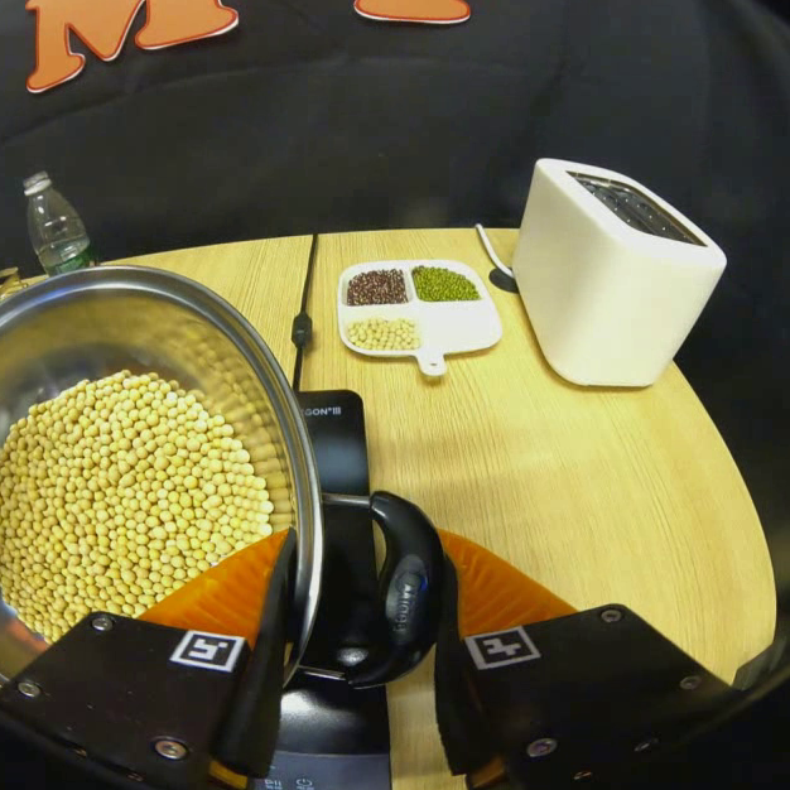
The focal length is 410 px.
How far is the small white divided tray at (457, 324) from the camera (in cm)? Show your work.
Physical size ≈ 17.0 cm
Edges: (337, 318), (499, 318)
Apparent size = 499 - 337 = 162 px
Depth = focal length × physical size / apparent size = 410 × 17.0 / 162 = 43.0 cm
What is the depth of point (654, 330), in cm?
26.9
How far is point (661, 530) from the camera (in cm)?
21.7
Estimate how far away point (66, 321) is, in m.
0.201
